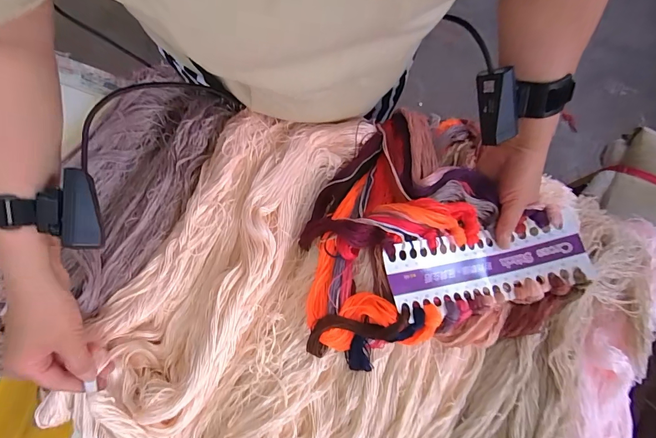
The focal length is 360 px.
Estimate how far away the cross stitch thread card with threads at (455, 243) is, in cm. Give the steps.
Endpoints: (301, 245), (584, 245)
Real size ≈ 32.9 cm
Size in the image = 584 − 301 = 283 px
Distance from the camera = focal length × real size ÷ size in the image = 360 × 32.9 ÷ 283 = 41.9 cm
